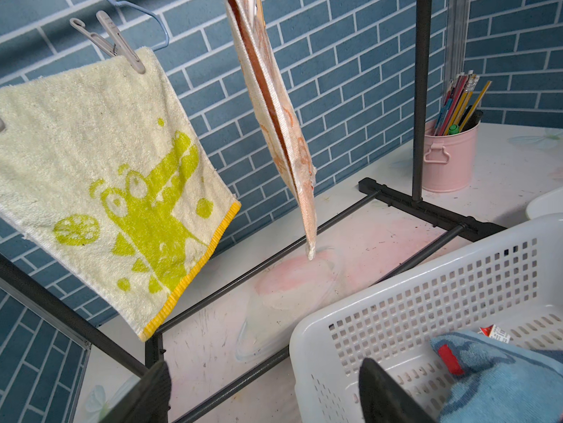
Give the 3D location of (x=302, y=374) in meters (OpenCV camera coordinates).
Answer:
(0.019, 0.147, 0.227)

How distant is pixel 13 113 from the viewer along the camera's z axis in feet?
0.555

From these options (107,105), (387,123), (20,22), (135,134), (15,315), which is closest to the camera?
(107,105)

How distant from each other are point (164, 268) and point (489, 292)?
38.8 cm

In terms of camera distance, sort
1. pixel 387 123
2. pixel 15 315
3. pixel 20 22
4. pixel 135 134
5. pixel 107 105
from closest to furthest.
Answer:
pixel 107 105 → pixel 135 134 → pixel 20 22 → pixel 15 315 → pixel 387 123

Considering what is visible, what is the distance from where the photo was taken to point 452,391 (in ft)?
0.745

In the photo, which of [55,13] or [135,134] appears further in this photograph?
[55,13]

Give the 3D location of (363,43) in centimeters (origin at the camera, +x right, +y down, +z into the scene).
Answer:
(19.1, -37.2, 61.1)

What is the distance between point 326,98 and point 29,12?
55.3 cm

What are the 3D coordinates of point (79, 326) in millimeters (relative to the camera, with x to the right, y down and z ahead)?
(-275, 146, 300)

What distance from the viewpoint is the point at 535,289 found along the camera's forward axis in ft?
0.990

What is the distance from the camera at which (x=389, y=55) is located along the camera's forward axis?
654 mm

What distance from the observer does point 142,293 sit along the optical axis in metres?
0.254

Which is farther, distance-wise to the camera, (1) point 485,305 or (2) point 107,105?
(1) point 485,305

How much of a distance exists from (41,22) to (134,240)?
37.0 cm

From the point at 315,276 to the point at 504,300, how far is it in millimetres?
249

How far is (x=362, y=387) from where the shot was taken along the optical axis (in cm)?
8.7

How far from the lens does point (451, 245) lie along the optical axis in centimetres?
41.4

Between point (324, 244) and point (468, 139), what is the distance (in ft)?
1.015

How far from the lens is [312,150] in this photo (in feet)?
2.148

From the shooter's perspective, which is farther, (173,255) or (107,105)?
(173,255)

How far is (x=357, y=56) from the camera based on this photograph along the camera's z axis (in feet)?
2.022

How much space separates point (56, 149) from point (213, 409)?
0.346m
